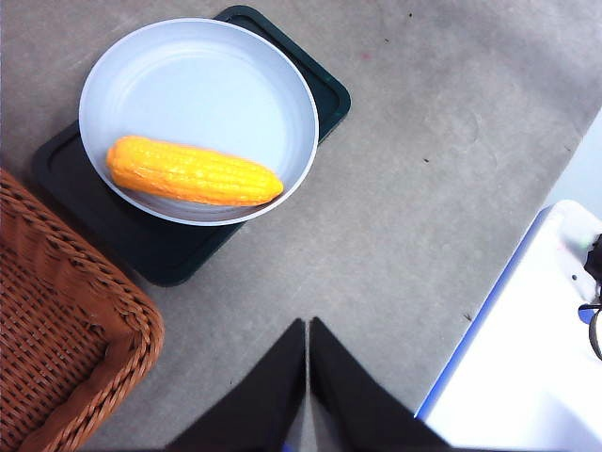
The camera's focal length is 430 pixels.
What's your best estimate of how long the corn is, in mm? Approximately 140 millimetres
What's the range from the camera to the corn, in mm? Approximately 336 millimetres
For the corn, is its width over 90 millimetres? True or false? False
